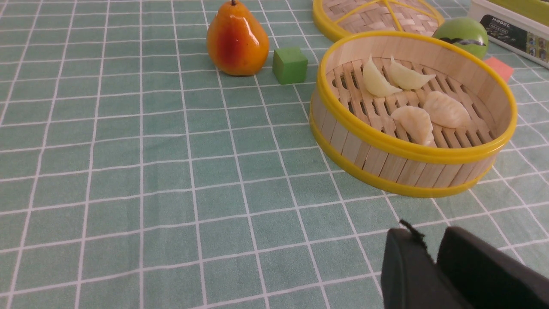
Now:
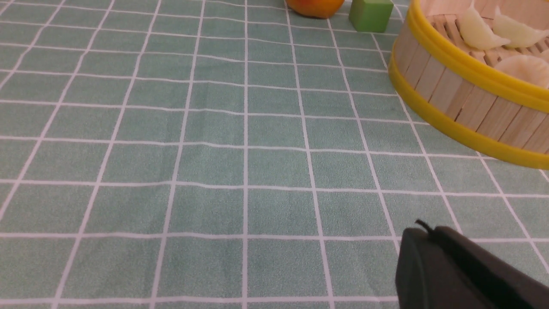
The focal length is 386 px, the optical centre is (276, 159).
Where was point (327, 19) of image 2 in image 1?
[254, 76]
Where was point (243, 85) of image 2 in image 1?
[188, 159]
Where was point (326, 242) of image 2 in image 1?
[269, 298]
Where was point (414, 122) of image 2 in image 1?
[332, 171]
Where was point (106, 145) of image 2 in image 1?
[79, 243]
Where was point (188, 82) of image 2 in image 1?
[139, 166]
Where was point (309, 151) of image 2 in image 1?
[250, 216]
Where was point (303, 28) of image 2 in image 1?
[234, 88]
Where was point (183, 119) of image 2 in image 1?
[140, 205]
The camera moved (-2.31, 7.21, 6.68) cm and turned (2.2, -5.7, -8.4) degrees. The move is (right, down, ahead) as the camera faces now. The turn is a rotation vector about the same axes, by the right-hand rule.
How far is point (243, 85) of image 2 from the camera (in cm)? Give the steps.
In image 1: (188, 159)
Lens distortion: small
With the camera's turn undone = (188, 159) rotated by (-2.2, 5.7, 8.4) degrees = (227, 164)
Disparity in y = 164 - 85 = 79 px
Pixels from centre = 164 - 159 = 5 px
Depth = (focal length · move down - pixels from centre · move ahead) / disparity = (386 · 7.21 - 5 · 6.68) / 79 = (2783.06 - 33.4) / 79 = 2749.66 / 79 = 34.8 cm
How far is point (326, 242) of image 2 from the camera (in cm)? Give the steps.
In image 1: (269, 298)
Lens distortion: small
With the camera's turn undone = (269, 298) rotated by (-2.2, 5.7, 8.4) degrees = (286, 315)
Disparity in y = 315 - 242 = 73 px
Pixels from centre = 315 - 159 = 156 px
Depth = (focal length · move down - pixels from centre · move ahead) / disparity = (386 · 7.21 - 156 · 6.68) / 73 = (2783.06 - 1042.08) / 73 = 1740.98 / 73 = 23.8 cm
